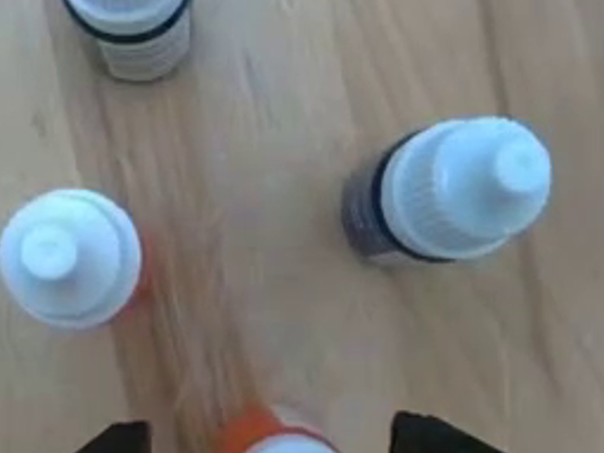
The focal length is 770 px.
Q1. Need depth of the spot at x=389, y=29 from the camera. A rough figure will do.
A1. 13 cm.

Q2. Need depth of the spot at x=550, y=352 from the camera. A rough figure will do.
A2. 13 cm.

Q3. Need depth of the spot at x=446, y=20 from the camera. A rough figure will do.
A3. 13 cm.

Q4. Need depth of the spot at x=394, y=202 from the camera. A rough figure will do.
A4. 10 cm.

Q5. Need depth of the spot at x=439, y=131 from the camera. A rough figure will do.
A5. 10 cm.

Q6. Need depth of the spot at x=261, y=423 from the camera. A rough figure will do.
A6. 11 cm.

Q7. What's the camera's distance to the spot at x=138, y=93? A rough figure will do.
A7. Close to 12 cm.

